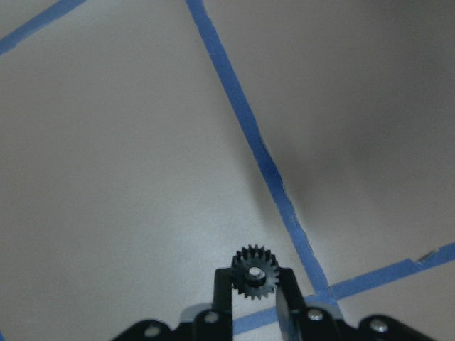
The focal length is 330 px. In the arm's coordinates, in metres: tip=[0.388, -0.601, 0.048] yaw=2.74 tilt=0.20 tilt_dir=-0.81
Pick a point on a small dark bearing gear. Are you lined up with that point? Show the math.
Small dark bearing gear: pixel (254, 268)
Going straight down, the gripper lands at: (253, 289)
Offset right in the picture ≈ 0.001 m
Offset up in the picture ≈ 0.010 m
Picture right, in the arm's axes = (cos(yaw), sin(yaw)) = (cos(2.74), sin(2.74)) = (-0.920, 0.391)
Picture up, in the arm's axes = (-sin(yaw), cos(yaw)) = (-0.391, -0.920)
Move = offset right * picture right + offset up * picture up = 0.001 * (-0.920, 0.391) + 0.010 * (-0.391, -0.920) = (-0.005, -0.009) m
Goal = tip + move = (0.388, -0.601) + (-0.005, -0.009) = (0.383, -0.610) m
Length of the move = sqrt((-0.005)^2 + (-0.009)^2) = 0.010 m
Lined up (within 0.02 m)? 0.010 < 0.02, so yes
